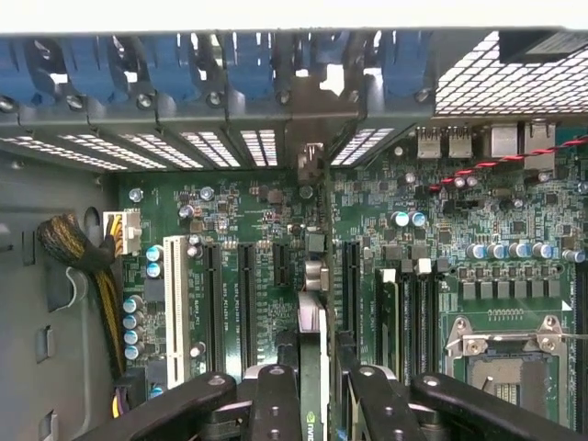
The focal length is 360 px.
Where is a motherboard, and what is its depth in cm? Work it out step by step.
Location: (454, 277)
Endpoints: (125, 256), (575, 287)
Size in the image = √((575 − 125)² + (287 − 256)²) = 451 px
Physical size ≈ 27.3 cm
Depth = focal length × physical size ÷ size in the image = 360 × 27.3 ÷ 451 = 21.8 cm
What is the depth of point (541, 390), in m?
0.22
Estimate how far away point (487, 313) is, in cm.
21.8
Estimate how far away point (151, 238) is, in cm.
21.2
